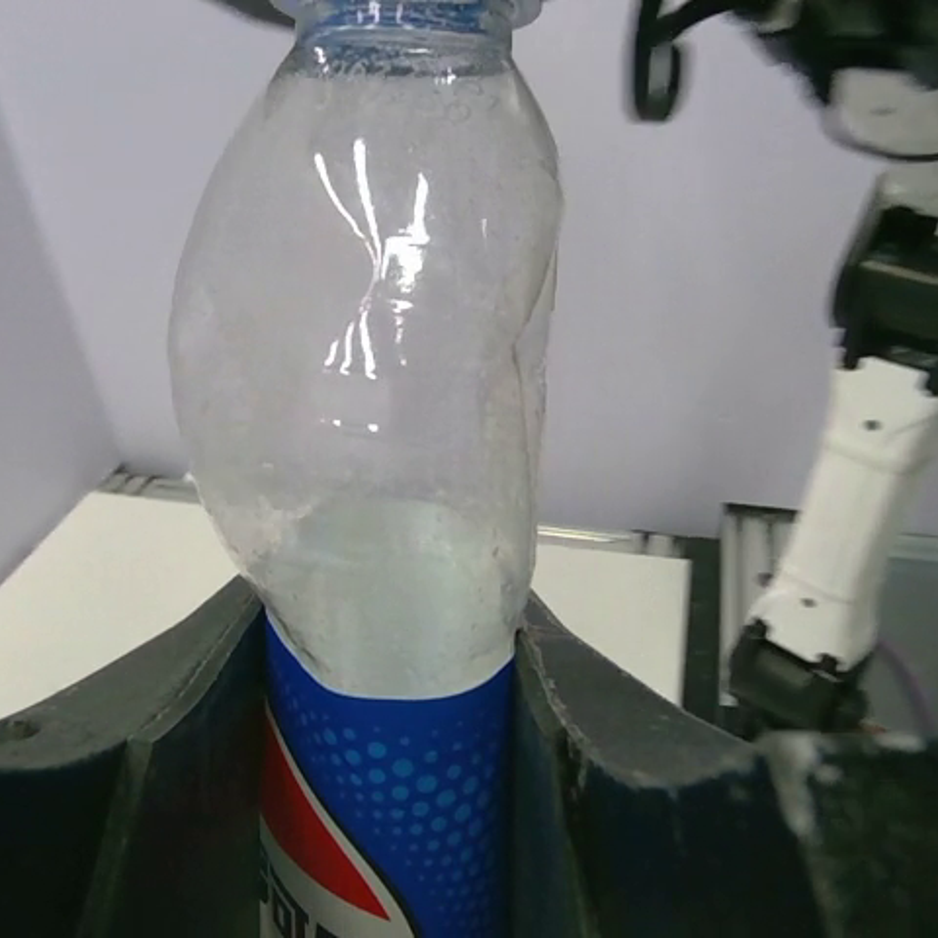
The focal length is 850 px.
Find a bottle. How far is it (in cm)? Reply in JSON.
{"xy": [368, 262], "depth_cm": 8.8}
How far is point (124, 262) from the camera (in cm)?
91.5
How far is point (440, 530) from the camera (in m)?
0.092
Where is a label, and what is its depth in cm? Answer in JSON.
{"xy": [383, 770], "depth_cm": 9.4}
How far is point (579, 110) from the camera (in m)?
0.688
